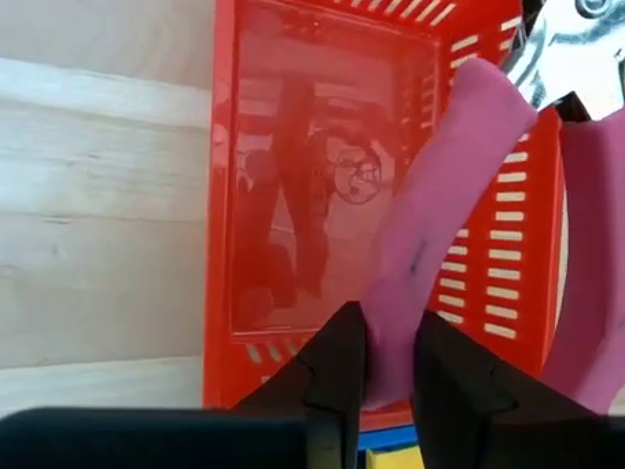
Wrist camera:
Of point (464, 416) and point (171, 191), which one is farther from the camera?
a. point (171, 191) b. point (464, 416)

a

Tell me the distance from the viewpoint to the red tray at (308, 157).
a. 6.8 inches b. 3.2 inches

a

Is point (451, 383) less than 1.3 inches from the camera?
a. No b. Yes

a

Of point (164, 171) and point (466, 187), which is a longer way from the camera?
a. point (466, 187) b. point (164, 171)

b

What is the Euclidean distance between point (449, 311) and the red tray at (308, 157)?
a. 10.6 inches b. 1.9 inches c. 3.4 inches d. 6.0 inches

c

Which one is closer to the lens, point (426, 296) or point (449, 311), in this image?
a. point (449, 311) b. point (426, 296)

b

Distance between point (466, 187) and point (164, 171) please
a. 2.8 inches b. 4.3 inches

b

